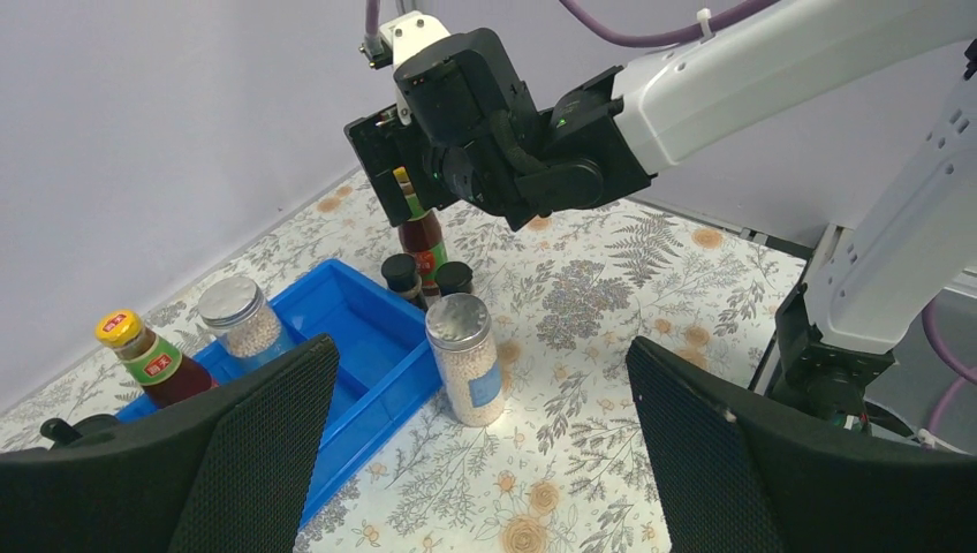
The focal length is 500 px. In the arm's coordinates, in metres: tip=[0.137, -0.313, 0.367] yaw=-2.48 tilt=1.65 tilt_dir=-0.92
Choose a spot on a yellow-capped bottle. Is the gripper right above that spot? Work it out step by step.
Yellow-capped bottle: at (171, 377)
Spot straight below the gripper: below the picture
Error right in the picture ≈ -0.311 m
Error up in the picture ≈ 0.160 m
Picture right, in the arm's axes = (cos(yaw), sin(yaw)) = (cos(-2.48), sin(-2.48)) = (-0.789, -0.614)
Picture up, in the arm's axes = (-sin(yaw), cos(yaw)) = (0.614, -0.789)
Move = error right × picture right + error up × picture up = -0.311 × (-0.789, -0.614) + 0.160 × (0.614, -0.789) = (0.344, 0.065) m
New position = tip + move = (0.137, -0.313) + (0.344, 0.065) = (0.481, -0.248) m
Length of the move = √(0.344² + 0.065²) = 0.350 m
Lined up (within 0.02 m)? 0.350 ≥ 0.02, so no
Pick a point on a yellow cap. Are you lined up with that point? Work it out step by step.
Yellow cap: at (120, 327)
Spot straight below the gripper: below the picture
Error right in the picture ≈ -0.322 m
Error up in the picture ≈ 0.167 m
Picture right, in the arm's axes = (cos(yaw), sin(yaw)) = (cos(-2.48), sin(-2.48)) = (-0.789, -0.614)
Picture up, in the arm's axes = (-sin(yaw), cos(yaw)) = (0.614, -0.789)
Move = error right × picture right + error up × picture up = -0.322 × (-0.789, -0.614) + 0.167 × (0.614, -0.789) = (0.357, 0.066) m
New position = tip + move = (0.137, -0.313) + (0.357, 0.066) = (0.494, -0.247) m
Length of the move = √(0.357² + 0.066²) = 0.363 m
Lined up (within 0.02 m)? 0.363 ≥ 0.02, so no
